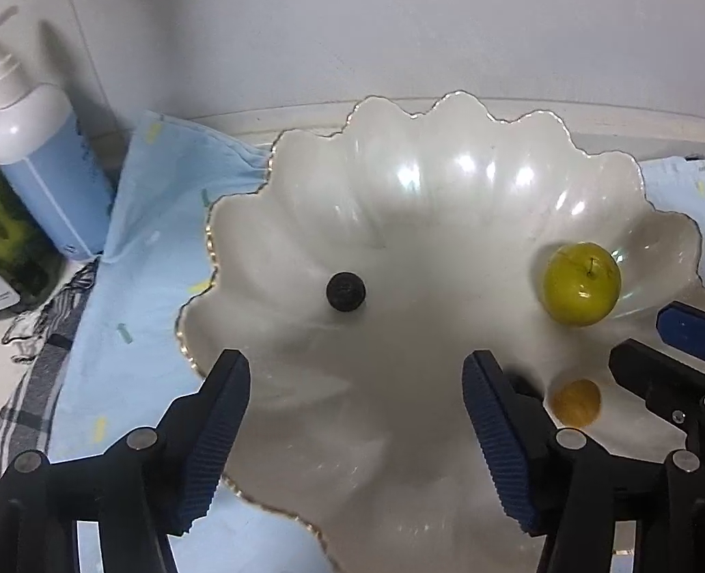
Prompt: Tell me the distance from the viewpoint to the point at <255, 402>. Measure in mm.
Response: That's 175 millimetres.

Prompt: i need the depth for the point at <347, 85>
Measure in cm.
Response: Looks like 25.1 centimetres.

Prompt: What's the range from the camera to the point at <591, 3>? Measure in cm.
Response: It's roughly 20.0 centimetres from the lens.

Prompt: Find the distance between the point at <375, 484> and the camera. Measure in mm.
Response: Depth: 176 millimetres.

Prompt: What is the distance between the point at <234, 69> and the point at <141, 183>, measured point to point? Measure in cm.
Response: I get 9.6 centimetres.

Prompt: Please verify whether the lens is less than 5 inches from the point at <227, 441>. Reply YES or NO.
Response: YES

